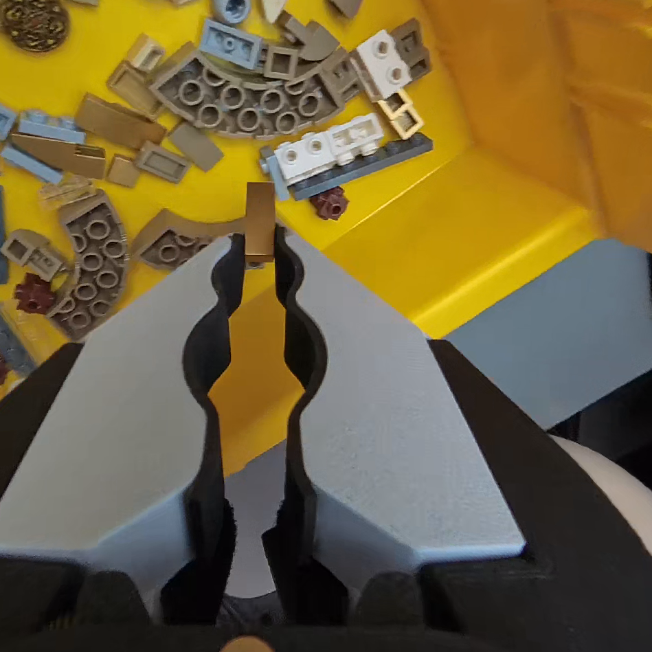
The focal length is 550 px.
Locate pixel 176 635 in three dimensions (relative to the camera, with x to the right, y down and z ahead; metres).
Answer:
(-0.015, 0.029, 0.054)

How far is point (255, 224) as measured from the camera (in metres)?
0.140

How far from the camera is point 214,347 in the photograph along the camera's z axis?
0.334 feet

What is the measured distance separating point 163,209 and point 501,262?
0.103 m

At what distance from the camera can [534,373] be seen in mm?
305

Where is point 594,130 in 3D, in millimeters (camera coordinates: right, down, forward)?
(63, -48, 139)

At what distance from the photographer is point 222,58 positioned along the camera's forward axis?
137 mm

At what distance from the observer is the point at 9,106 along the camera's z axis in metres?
0.132

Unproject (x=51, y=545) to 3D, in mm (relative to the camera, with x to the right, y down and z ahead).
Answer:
(-33, 25, 63)

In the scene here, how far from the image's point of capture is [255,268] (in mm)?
184

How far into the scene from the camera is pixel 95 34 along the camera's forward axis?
0.129 m

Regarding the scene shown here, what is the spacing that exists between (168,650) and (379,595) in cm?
2.3

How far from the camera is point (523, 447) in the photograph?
8.1 cm

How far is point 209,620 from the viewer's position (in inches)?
9.55
